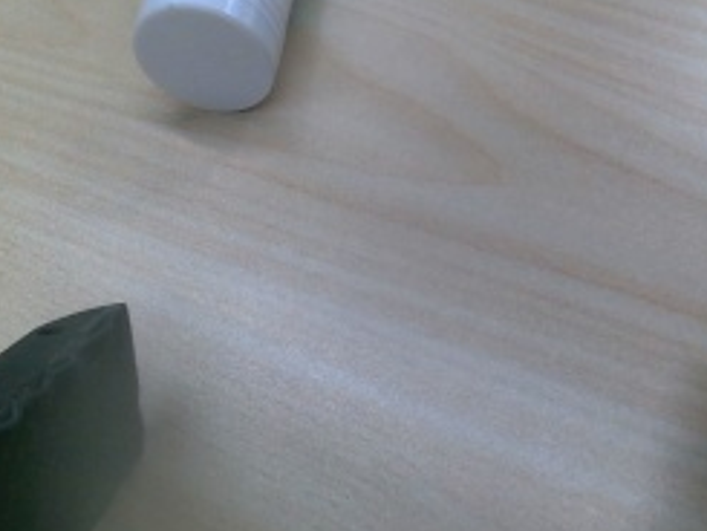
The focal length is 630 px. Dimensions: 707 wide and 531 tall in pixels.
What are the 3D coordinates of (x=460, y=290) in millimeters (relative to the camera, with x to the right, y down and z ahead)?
(19, 4, 108)

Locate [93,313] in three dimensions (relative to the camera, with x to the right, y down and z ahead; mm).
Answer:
(-31, 6, 78)

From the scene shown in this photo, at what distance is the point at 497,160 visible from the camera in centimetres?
12.1

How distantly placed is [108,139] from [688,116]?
4.57 inches

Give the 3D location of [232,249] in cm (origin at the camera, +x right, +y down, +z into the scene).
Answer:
(-2.2, -0.3, 11.4)

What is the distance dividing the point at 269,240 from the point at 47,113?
57 mm

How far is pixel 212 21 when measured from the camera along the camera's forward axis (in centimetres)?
11.0

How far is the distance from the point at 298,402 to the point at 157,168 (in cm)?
5.5

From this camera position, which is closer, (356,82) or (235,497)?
(235,497)

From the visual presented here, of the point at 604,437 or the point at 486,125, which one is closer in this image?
the point at 604,437

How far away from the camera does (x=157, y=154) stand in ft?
0.41

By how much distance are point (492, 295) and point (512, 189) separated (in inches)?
0.91

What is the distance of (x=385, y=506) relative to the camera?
3.59 inches

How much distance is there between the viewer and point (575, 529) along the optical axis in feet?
0.29

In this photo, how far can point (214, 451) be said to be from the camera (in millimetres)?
97

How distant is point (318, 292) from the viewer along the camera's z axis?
0.11 meters

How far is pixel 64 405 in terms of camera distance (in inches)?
2.59

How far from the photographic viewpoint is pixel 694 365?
0.324ft

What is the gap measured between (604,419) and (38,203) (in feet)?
0.35

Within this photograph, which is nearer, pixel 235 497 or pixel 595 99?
pixel 235 497
